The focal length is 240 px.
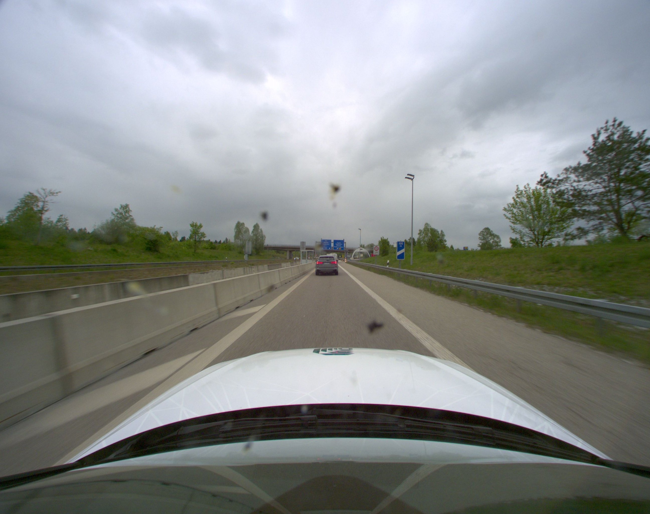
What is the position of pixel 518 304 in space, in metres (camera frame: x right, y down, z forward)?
(5.19, 1.33, 6.69)

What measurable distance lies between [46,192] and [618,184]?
4563cm

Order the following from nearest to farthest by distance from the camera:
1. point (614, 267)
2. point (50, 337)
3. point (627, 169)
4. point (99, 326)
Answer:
1. point (50, 337)
2. point (99, 326)
3. point (614, 267)
4. point (627, 169)

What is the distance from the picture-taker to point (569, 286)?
9.24 meters

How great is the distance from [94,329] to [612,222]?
24.3 metres

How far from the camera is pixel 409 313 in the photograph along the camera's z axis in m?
6.61

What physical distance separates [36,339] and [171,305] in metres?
2.10

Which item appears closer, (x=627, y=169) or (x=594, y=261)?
(x=594, y=261)

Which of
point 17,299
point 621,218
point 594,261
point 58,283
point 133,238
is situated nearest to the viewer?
point 17,299

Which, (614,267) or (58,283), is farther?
(614,267)

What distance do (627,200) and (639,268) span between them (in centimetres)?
979

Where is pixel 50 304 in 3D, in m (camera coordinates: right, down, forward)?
(-6.29, 1.09, 5.47)

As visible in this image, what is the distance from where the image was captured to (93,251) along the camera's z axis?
28755 mm

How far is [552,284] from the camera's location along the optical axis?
9887 mm

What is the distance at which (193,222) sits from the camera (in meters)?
52.3

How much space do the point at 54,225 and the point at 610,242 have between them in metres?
51.4

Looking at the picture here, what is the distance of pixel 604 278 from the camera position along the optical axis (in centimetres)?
876

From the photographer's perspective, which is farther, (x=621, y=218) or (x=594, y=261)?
(x=621, y=218)

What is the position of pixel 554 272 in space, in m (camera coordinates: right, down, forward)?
(10.30, 0.76, 11.16)

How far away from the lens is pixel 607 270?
9.33 meters

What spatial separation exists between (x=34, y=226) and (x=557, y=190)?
49560 millimetres

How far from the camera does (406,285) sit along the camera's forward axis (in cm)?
1313

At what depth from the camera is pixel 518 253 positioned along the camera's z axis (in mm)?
16009
